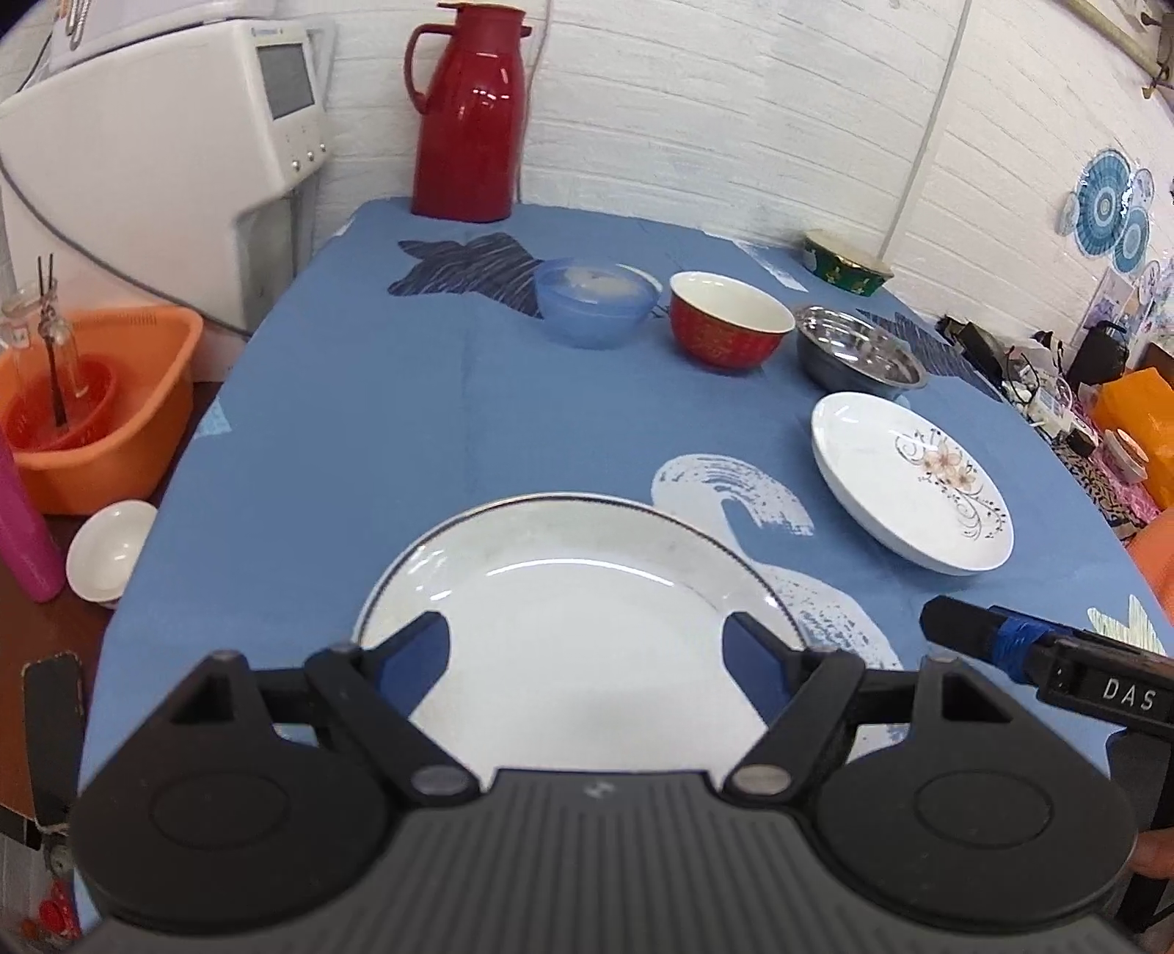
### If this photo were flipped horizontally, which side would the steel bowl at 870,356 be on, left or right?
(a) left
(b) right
a

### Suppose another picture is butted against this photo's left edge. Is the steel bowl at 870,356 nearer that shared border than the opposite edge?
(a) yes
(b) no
b

